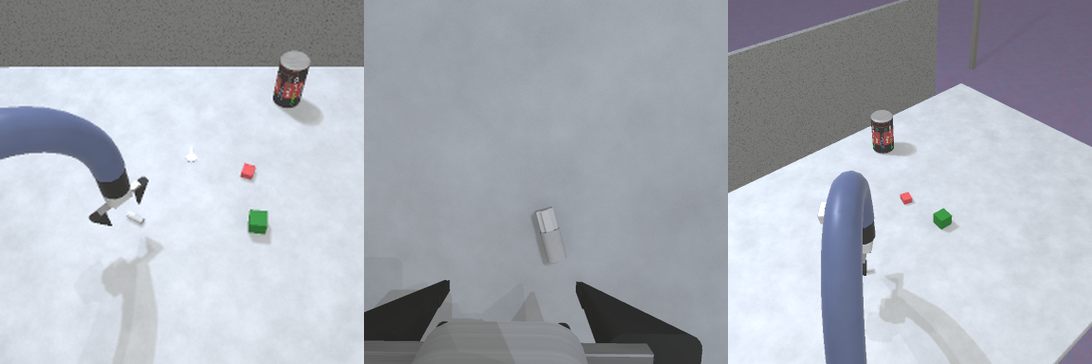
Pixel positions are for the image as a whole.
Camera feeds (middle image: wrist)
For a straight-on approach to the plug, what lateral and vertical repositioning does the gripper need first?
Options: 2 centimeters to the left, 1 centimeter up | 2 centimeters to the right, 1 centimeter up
2 centimeters to the right, 1 centimeter up

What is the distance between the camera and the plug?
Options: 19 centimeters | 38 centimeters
19 centimeters

